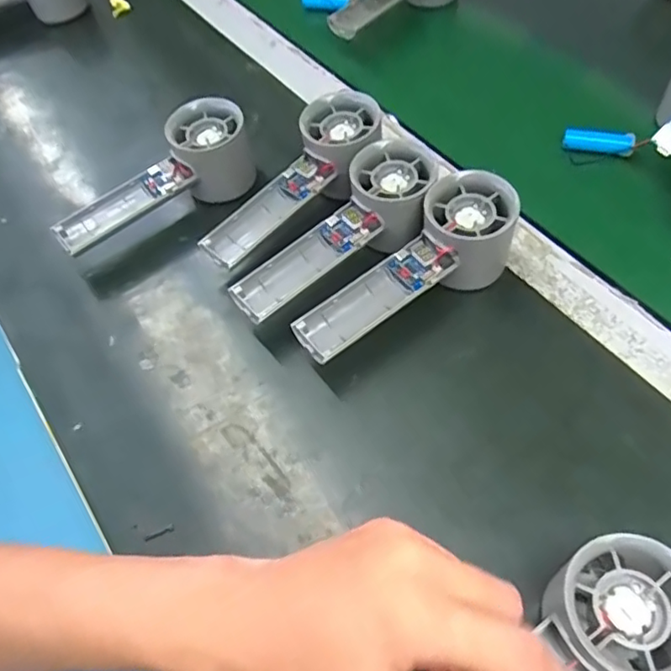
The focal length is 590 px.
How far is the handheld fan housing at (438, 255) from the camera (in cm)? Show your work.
Opposite edges: (321, 364), (507, 182)
Physical size ≈ 16.7 cm
Apparent size = sqrt((507 - 321)^2 + (364 - 182)^2) = 260 px
Depth = focal length * physical size / apparent size = 590 * 16.7 / 260 = 37.9 cm
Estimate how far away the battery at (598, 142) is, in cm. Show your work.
Opposite edges: (562, 138), (634, 145)
Physical size ≈ 5.6 cm
Apparent size = sqrt((634 - 562)^2 + (145 - 138)^2) = 72 px
Depth = focal length * physical size / apparent size = 590 * 5.6 / 72 = 45.9 cm
